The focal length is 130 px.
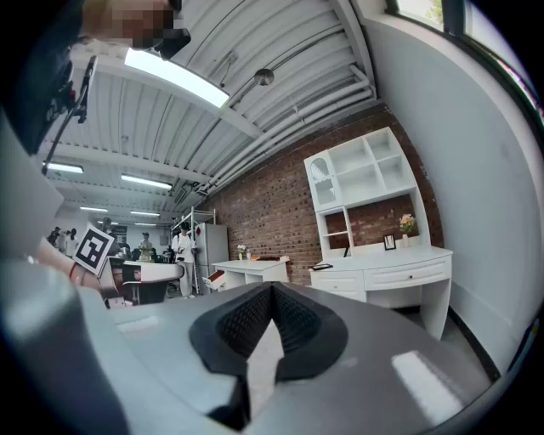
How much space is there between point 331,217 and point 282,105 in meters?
1.769

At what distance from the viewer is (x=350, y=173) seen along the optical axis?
1.136 m

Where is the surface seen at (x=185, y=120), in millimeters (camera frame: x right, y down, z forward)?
(-1334, -1506, 1475)

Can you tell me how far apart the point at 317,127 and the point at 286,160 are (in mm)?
681

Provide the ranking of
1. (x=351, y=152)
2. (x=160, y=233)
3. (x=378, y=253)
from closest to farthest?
(x=378, y=253)
(x=351, y=152)
(x=160, y=233)

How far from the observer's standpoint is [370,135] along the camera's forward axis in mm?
959

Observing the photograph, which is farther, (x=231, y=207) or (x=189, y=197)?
(x=189, y=197)

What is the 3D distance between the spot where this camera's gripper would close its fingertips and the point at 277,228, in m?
1.840

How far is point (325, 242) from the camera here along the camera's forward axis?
1.260 meters

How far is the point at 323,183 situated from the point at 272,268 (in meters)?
1.104

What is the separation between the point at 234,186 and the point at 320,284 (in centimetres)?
254.0

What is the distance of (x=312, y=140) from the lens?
1.690 meters

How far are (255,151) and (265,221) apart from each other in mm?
1184

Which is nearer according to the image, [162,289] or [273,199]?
[162,289]

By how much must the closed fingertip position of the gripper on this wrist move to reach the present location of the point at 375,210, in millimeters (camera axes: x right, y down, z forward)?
(1108, -133, 1055)

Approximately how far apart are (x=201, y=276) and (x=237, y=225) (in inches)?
50.56

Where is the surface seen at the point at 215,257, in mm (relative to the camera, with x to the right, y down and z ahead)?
(-1098, 776, 2307)

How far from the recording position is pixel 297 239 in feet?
5.651

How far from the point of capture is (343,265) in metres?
0.871

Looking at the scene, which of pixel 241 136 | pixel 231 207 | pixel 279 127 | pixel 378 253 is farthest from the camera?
pixel 231 207

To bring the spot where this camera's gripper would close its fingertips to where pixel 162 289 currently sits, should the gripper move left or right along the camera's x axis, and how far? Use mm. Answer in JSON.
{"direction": "left", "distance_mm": 189}

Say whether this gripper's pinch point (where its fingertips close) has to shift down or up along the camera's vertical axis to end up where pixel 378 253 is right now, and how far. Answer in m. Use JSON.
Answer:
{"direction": "down", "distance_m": 0.273}

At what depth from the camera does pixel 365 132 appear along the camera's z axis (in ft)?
4.003

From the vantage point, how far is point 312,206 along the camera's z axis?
1.629m

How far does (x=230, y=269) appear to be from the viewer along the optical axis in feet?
5.395

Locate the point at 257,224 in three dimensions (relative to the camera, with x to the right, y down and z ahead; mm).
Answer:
(-248, 121, 2200)
